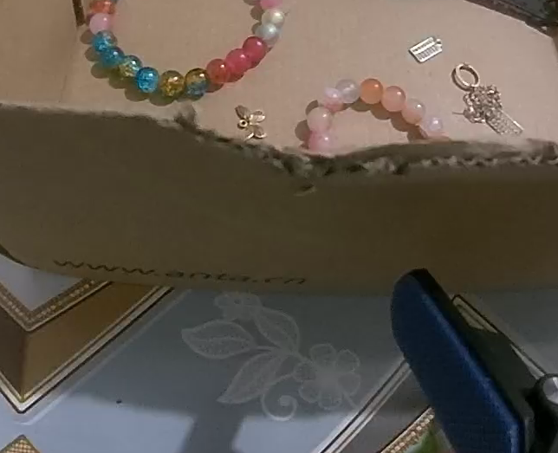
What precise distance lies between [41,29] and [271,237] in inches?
4.58

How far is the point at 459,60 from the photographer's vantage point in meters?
0.233

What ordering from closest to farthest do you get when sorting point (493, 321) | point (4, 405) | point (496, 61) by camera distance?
point (4, 405) → point (493, 321) → point (496, 61)

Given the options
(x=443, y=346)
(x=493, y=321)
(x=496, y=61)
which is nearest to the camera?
(x=443, y=346)

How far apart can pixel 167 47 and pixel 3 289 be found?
0.121 m

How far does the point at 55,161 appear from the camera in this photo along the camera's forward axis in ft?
0.288

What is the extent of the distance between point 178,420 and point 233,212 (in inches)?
3.61

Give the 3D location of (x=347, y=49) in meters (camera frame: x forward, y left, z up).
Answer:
(0.227, -0.032, 0.076)

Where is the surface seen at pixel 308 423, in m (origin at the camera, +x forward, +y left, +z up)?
(0.171, -0.012, -0.066)

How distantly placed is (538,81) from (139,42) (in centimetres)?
19.0

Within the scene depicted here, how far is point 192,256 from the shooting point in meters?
0.141

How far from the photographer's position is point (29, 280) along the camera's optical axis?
174 mm

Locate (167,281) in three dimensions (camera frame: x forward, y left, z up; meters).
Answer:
(0.173, 0.036, -0.019)

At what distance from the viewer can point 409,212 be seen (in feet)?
0.346

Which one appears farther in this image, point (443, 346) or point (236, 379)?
point (236, 379)

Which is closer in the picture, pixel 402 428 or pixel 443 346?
pixel 443 346

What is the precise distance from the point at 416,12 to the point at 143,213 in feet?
0.617

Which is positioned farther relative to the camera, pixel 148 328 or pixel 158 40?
pixel 158 40

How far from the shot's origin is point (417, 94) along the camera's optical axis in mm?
223

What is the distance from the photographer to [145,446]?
0.162m

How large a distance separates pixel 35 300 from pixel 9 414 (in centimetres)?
4.2

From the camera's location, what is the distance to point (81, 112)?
0.237ft

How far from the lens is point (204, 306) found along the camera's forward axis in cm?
18.1
